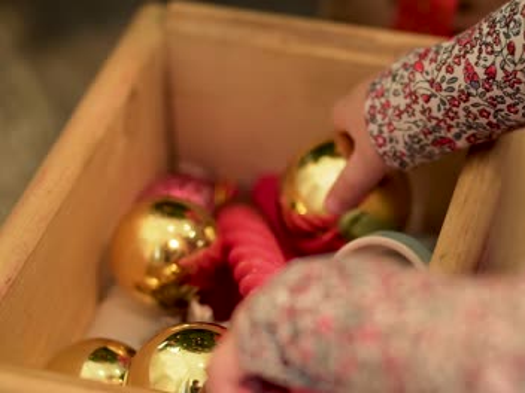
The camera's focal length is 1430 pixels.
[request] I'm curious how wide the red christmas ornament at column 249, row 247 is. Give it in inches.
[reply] 1.0 inches.
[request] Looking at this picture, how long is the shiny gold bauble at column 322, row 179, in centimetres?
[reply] 6.5 centimetres.
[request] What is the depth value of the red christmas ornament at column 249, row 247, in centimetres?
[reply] 71.9 centimetres.
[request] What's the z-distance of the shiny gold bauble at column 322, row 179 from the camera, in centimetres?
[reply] 71.8 centimetres.
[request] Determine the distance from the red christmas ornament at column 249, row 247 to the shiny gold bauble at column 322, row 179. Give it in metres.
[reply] 0.051 metres.
